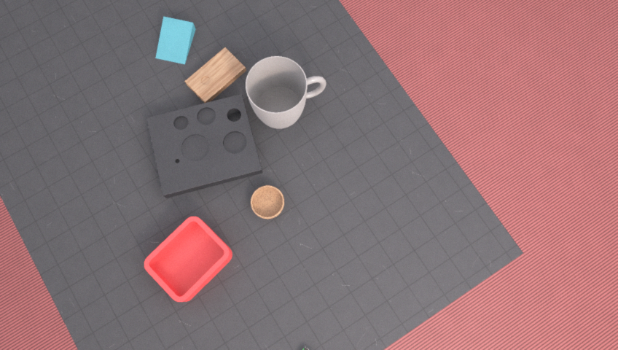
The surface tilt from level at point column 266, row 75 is 85°.
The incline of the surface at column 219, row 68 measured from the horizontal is 0°.
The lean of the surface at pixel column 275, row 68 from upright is 3°.
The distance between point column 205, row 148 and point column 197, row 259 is 18.0cm.
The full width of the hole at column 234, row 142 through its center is 3.9cm.
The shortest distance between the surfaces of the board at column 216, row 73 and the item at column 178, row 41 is 3.0cm.
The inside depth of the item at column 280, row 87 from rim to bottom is 9.5cm.
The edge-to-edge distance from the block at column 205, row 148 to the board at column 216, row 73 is 0.6cm.
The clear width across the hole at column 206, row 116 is 3.1cm.
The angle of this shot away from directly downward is 14°.
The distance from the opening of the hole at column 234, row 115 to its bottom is 2.0cm.
